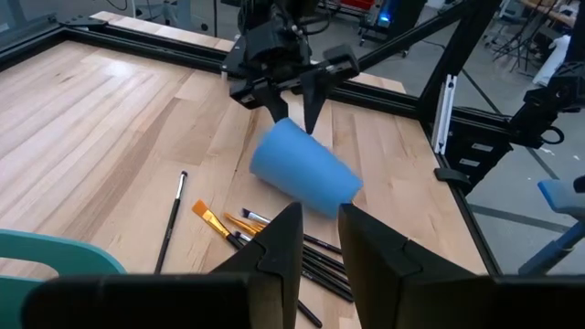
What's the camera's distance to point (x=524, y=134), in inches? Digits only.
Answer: 24.9
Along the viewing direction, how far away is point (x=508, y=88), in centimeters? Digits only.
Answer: 358.6
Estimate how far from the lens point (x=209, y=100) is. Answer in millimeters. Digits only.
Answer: 511
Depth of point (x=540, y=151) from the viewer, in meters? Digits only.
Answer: 2.482
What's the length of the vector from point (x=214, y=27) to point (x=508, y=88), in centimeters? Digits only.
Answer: 350.2
